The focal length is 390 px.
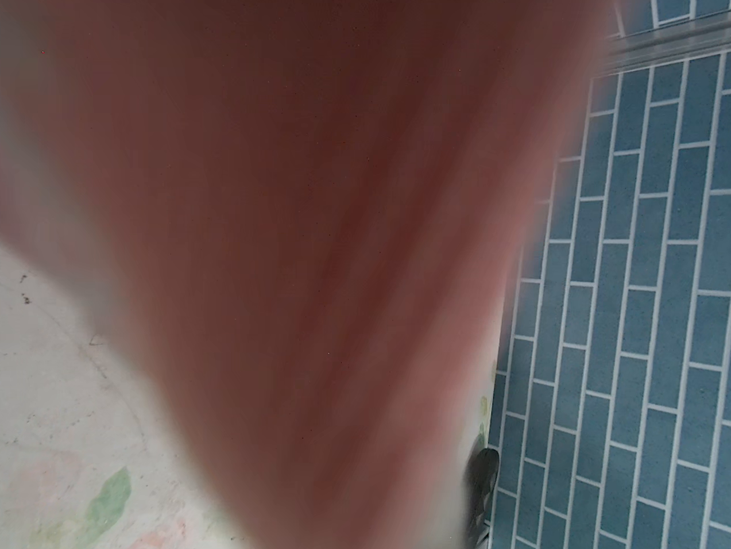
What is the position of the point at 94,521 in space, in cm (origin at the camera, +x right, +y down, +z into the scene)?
(-14.1, 12.2, 21.5)

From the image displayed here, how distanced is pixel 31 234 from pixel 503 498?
2.273 ft

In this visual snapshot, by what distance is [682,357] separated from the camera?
475mm

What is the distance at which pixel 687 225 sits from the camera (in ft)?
1.603

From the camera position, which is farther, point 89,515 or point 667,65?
point 667,65

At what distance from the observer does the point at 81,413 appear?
20.9cm

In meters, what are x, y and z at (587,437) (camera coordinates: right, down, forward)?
(0.343, 0.236, 0.545)

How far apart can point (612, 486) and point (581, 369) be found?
0.162 meters

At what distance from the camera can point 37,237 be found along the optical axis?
0.196m

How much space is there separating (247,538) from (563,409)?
0.498 meters

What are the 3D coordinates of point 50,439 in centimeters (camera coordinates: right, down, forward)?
(-15.0, 7.5, 20.2)

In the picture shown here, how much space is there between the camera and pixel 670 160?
51.1 cm

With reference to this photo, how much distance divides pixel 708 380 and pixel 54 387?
65.8 centimetres

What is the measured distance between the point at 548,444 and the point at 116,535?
0.579 meters

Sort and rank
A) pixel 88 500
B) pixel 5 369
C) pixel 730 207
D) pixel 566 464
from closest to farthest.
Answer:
pixel 5 369 → pixel 88 500 → pixel 730 207 → pixel 566 464

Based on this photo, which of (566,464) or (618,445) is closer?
(618,445)

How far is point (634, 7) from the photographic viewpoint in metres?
0.494

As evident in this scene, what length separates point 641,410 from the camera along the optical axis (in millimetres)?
500

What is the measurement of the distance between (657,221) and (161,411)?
0.623 meters

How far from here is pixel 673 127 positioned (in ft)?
1.678

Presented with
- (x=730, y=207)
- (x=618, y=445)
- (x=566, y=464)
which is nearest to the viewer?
(x=730, y=207)

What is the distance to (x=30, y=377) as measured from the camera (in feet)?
0.640
